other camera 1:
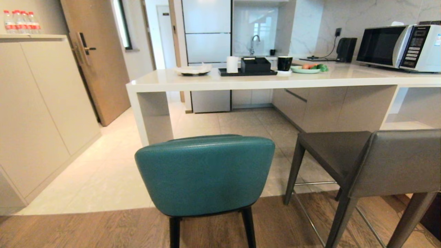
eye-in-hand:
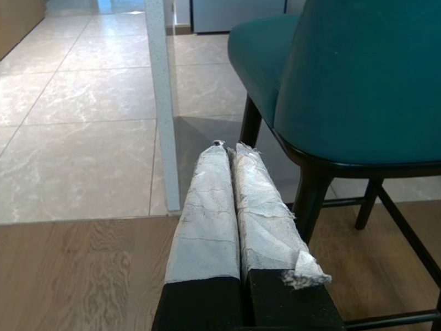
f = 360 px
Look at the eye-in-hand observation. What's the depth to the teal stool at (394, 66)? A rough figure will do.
About 32cm
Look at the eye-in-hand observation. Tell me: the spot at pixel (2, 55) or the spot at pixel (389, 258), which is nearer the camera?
The spot at pixel (389, 258)
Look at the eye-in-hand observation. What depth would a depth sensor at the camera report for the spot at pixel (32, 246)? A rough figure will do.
About 99cm
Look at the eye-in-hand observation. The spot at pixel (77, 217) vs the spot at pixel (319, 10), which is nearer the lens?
The spot at pixel (319, 10)
